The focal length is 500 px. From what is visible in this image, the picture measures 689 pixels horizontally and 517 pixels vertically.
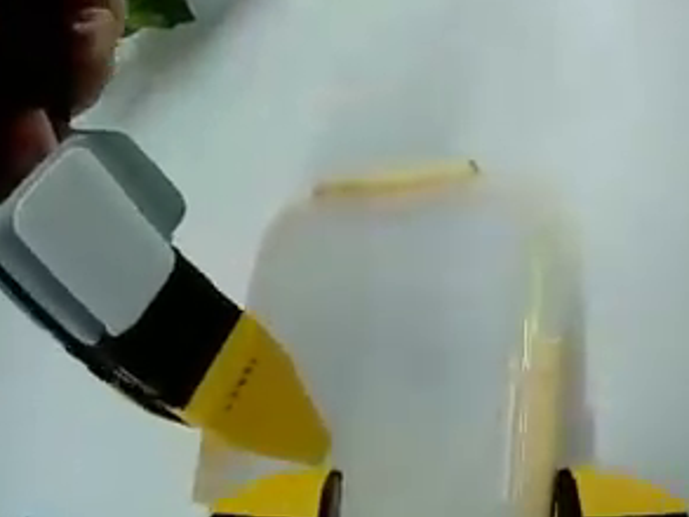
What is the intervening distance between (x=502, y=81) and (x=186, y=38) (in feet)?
1.530

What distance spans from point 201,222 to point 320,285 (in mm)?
136

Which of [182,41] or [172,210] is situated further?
[182,41]

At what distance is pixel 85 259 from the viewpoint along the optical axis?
0.246 feet

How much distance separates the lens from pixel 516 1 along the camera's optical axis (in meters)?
0.290

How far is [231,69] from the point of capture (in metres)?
0.451

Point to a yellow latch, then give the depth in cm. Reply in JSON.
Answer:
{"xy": [396, 175], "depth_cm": 27.3}

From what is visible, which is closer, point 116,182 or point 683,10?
point 116,182

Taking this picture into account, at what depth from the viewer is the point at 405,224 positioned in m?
0.255

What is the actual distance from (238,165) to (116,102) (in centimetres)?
38.0

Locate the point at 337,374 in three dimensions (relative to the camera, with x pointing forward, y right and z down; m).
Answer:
(0.239, -0.005, 0.056)

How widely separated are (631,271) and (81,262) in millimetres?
193

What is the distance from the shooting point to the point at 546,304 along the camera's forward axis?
19.6 centimetres

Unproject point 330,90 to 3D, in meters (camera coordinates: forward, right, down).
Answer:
(0.344, -0.014, -0.119)

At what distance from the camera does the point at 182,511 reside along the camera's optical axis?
259 mm

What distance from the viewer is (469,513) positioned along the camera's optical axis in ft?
0.587

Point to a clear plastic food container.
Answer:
(403,447)

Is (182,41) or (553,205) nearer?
(553,205)

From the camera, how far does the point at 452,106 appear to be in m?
0.275
